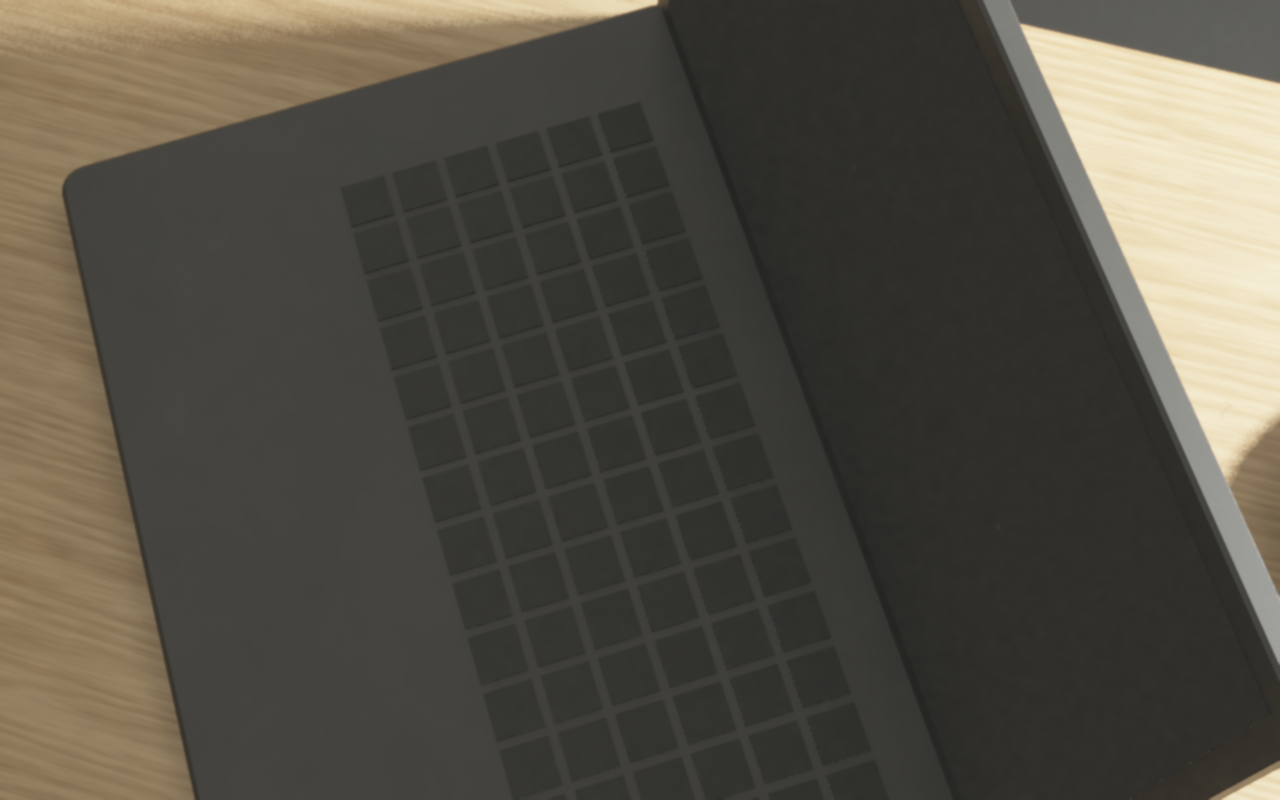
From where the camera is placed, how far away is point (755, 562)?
0.614m

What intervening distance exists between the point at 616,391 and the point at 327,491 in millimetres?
102

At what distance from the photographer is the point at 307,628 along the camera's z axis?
61.2cm

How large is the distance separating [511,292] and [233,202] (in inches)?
4.18

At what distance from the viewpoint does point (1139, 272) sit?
2.170 feet

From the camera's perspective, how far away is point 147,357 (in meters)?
0.649

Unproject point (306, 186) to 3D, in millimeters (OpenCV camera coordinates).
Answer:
(-118, -76, 671)

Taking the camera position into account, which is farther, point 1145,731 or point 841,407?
point 841,407

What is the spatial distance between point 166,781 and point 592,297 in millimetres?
212

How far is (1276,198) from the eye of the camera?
2.198ft

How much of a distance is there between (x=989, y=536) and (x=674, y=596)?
13.1 cm

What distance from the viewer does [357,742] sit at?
59.8 cm

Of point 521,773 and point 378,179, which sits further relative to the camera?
point 378,179

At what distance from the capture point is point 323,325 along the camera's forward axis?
2.136ft

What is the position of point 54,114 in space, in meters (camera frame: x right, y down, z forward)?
(-0.216, -0.105, 0.699)

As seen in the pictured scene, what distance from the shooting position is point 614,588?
613mm
